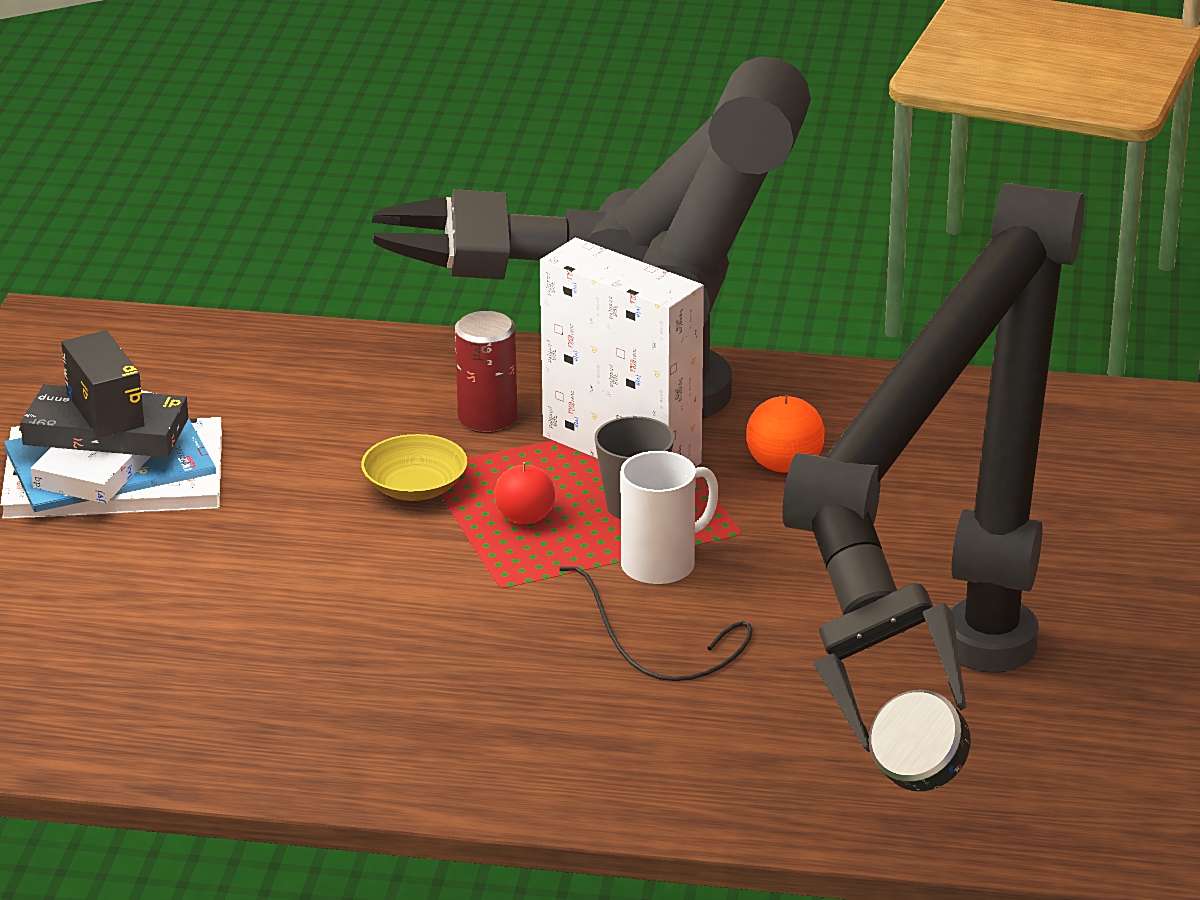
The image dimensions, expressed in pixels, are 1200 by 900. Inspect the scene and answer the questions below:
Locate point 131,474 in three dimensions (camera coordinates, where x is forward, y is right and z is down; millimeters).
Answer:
(3510, -499, 26)

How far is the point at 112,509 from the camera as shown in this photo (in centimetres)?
350.2

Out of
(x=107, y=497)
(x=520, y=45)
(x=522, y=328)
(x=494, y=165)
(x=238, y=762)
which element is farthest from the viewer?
(x=520, y=45)

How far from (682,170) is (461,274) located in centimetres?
29.1

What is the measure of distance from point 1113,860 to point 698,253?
0.880 meters

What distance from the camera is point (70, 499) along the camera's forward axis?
348.2 cm

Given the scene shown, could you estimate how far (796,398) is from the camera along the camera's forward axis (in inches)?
139.78

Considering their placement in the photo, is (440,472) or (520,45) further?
(520,45)

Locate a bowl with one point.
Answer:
(414, 466)

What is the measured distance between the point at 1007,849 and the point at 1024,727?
7.37 inches

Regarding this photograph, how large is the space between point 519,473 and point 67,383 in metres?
0.503

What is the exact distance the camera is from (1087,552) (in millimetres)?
3429

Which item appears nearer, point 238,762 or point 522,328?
point 238,762

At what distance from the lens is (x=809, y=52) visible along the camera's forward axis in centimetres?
643.5

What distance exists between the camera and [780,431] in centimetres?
351.3

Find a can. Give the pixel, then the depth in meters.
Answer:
(919, 740), 2.868 meters

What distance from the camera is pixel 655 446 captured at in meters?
3.498

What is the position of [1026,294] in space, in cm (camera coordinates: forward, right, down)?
(313.6, 40.6, -14.8)

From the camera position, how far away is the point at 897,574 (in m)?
3.398
